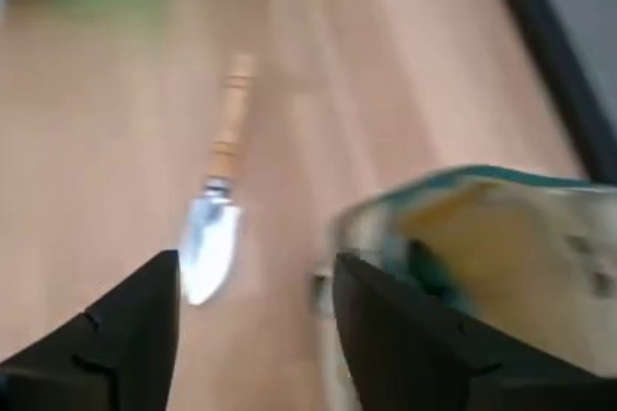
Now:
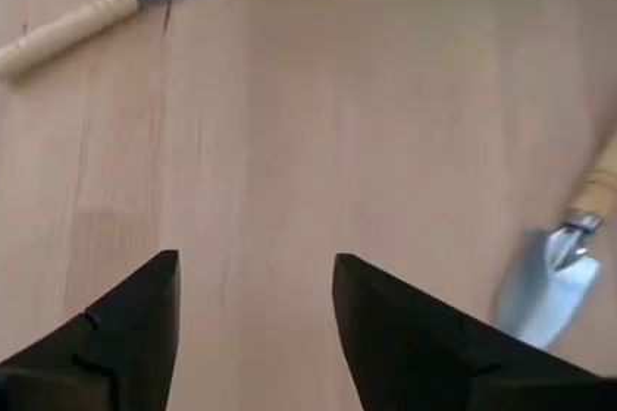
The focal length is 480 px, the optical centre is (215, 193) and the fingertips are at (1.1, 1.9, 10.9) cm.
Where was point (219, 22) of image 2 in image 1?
out of view
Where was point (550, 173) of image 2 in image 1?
[192, 153]
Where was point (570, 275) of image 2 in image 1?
[222, 224]
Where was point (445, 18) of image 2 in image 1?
[111, 49]
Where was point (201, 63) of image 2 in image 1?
out of view
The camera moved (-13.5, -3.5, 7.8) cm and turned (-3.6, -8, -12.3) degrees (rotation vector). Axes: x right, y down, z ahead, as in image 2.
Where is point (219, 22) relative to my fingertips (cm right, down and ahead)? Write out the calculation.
In image 1: out of view, so can't triangulate
Estimated depth ≈ 28.3 cm
Right of the camera = (x − centre x) × depth / focal length = (219 − 215) × 28.3 / 480 = 0.2 cm
Down from the camera = (y − centre y) × depth / focal length = (22 − 193) × 28.3 / 480 = -10.1 cm
Offset = (right, down, depth) − fingertips = (0.2, -10.1, 28.3) − (1.1, 1.9, 10.9) = (-0.9, -12.0, 17.4) cm
If I closed now, would that point be between the fingertips? no
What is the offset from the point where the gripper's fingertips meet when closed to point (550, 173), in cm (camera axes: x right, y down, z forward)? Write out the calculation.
In image 1: (192, 153)
Lens distortion: small
Without the rotation = (192, 153) rotated by (3.6, 8, 12.3) degrees = (271, 126)
Parallax in x = 271 − 550 = -279 px
Pixels from centre = 271 − 215 = 56 px
Depth = (focal length × move right − pixels from centre × move ahead) / parallax = (480 × (-13.5) − 56 × 7.8) / (-279) = (-6480 − 436.8) / (-279) = -6916.8 / (-279) = 24.8 cm
Right of the camera ≈ 17.5 cm
Down from the camera ≈ -1.0 cm
Offset = (right, down, depth) − fingertips = (17.5, -1.0, 24.8) − (1.1, 1.9, 10.9) = (16.4, -2.9, 13.9) cm
If I closed now, would that point be between the fingertips? no
